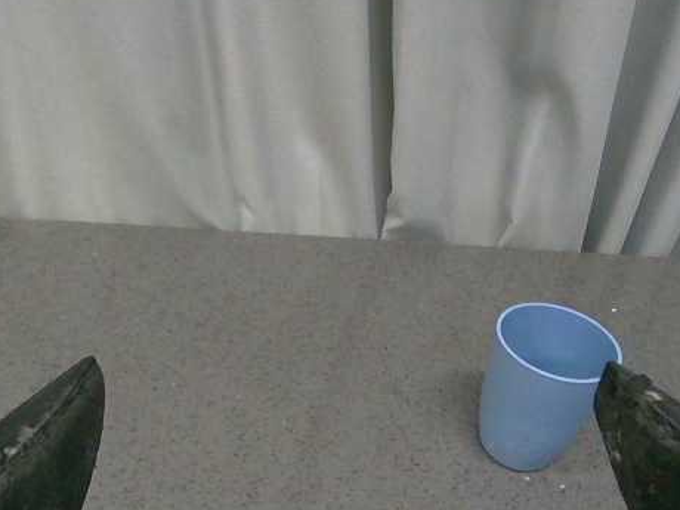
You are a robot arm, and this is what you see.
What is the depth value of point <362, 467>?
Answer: approximately 41.1 centimeters
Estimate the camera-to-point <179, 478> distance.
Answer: approximately 39.0 centimeters
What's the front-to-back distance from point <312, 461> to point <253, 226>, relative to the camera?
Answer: approximately 26.7 centimeters
